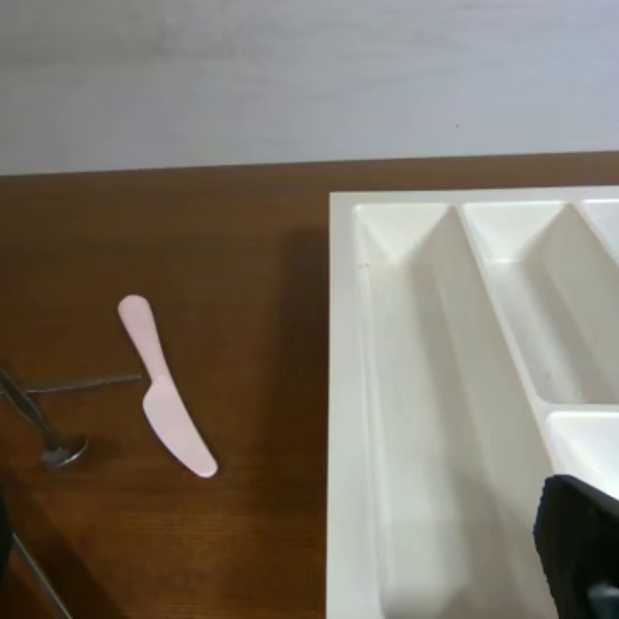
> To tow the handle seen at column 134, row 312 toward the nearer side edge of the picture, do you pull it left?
Yes.
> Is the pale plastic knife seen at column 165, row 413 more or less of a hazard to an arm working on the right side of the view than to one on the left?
Less.
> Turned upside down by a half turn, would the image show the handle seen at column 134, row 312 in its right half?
Yes.
